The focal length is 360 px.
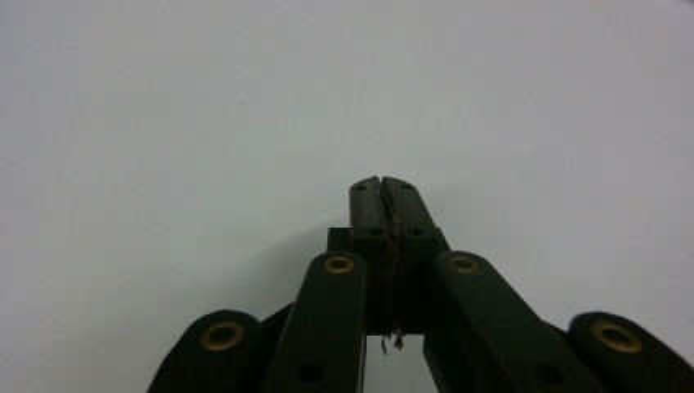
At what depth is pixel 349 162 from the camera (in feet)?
0.548

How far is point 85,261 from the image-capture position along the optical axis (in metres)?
0.142

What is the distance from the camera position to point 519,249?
144mm

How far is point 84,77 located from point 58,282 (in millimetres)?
123

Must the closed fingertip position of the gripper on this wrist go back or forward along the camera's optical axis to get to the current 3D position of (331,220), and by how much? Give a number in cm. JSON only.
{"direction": "forward", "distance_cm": 3.8}

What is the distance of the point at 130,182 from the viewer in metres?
0.162

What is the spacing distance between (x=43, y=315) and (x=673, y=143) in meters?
0.283

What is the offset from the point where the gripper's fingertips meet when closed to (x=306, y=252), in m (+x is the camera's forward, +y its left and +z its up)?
(0.030, 0.026, -0.015)

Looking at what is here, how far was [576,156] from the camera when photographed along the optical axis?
16.7cm

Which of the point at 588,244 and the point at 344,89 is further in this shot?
the point at 344,89

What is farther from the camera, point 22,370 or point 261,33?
point 261,33

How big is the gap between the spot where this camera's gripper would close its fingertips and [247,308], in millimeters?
61

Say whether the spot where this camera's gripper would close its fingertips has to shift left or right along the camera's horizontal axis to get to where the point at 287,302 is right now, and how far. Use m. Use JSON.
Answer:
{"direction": "left", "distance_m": 0.032}

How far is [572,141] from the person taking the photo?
17.2cm

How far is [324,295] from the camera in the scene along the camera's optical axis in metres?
0.064

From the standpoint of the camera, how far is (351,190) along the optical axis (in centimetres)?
10.4

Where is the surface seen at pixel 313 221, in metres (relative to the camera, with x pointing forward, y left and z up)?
(0.151, 0.014, -0.011)

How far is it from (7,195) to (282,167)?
12.3 cm

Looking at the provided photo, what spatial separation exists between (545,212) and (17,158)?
0.246 metres

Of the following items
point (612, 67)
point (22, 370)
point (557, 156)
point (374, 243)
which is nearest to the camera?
point (374, 243)

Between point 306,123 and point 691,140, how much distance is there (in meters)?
0.187

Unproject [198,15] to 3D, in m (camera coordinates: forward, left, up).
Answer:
(0.229, 0.096, 0.118)

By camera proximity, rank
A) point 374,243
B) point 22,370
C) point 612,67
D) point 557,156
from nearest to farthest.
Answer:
point 374,243, point 22,370, point 557,156, point 612,67

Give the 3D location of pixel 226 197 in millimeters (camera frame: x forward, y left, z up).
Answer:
(157, 53, 0)

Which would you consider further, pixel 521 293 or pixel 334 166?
pixel 334 166

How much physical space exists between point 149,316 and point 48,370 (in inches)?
1.37

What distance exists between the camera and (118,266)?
5.57 inches
